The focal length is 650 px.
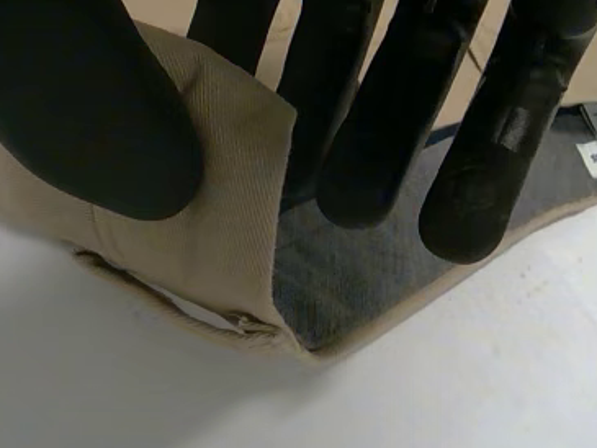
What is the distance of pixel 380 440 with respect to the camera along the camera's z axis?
16.5 centimetres

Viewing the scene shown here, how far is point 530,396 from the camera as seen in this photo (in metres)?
0.201

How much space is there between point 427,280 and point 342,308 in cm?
3.7

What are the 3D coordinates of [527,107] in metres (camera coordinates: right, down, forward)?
(0.041, -0.021, 0.117)

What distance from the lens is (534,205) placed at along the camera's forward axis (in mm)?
257

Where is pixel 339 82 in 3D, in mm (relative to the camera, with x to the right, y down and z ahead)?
(9, -32, 147)

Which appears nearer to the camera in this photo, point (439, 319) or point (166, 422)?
point (166, 422)

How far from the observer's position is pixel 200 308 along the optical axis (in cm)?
15.2

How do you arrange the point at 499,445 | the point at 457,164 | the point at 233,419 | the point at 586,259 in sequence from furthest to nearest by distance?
1. the point at 586,259
2. the point at 499,445
3. the point at 233,419
4. the point at 457,164

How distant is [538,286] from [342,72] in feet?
0.416

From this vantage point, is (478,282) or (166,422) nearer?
(166,422)

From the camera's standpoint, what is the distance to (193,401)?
144mm

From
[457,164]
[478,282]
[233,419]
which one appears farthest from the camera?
[478,282]

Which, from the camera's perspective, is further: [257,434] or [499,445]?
[499,445]

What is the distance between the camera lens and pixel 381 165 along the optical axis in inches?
5.09

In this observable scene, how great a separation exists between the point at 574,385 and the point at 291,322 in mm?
106

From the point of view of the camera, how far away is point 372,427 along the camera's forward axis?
16.6 cm

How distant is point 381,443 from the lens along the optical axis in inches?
6.48

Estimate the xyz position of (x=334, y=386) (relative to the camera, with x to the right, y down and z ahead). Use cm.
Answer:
(0.9, 4.2, 16.6)

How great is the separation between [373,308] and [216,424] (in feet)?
0.204

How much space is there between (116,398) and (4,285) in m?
0.035

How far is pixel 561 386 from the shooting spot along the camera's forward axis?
0.211m
